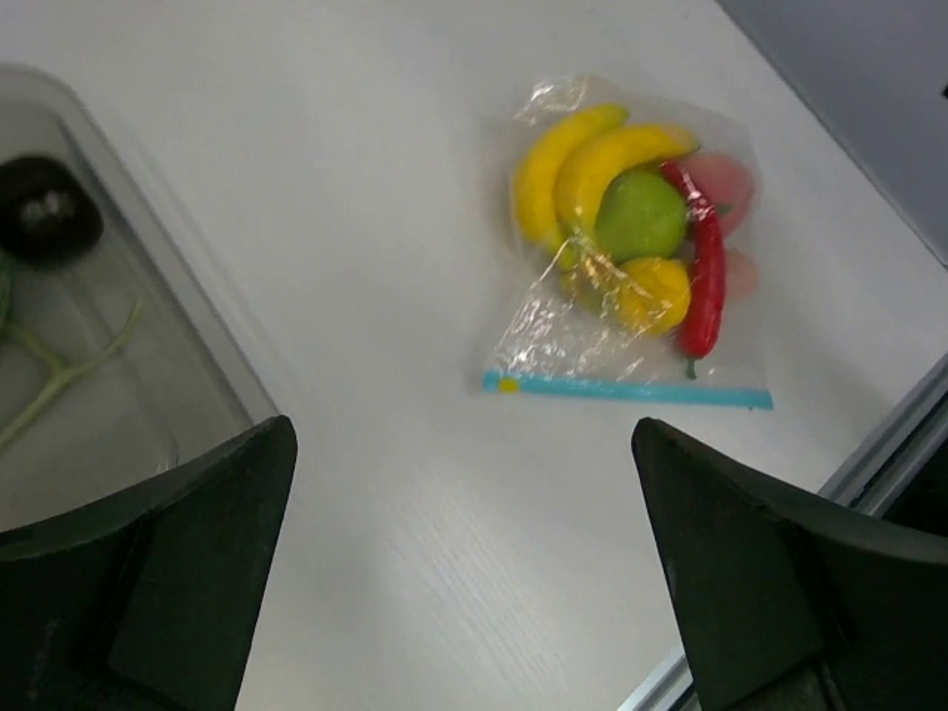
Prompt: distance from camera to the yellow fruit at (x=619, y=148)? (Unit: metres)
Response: roughly 0.448 metres

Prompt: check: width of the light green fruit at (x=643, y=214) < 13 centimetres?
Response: yes

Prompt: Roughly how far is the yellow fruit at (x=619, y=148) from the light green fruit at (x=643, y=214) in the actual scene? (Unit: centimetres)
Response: roughly 5.4 centimetres

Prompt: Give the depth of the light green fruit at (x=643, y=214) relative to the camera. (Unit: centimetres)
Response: roughly 44.8 centimetres

